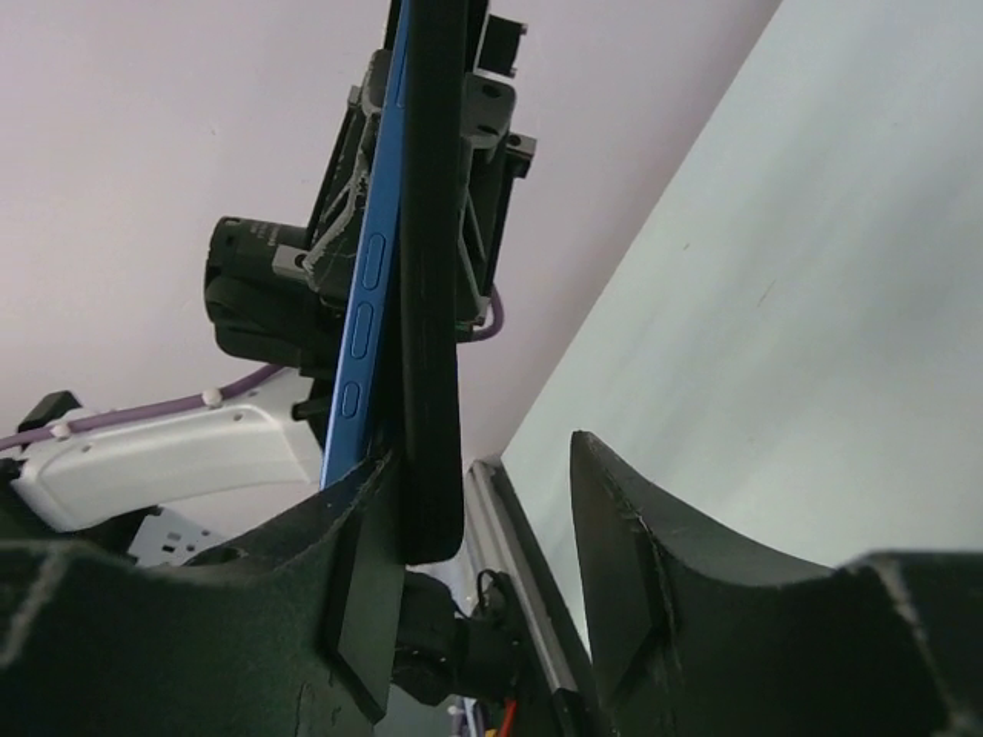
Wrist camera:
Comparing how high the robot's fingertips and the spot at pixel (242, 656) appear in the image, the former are higher.
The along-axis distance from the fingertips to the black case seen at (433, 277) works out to 0.011 meters.
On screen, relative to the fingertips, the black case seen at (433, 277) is higher.
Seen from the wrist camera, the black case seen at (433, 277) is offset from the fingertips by 0.012 meters to the left.
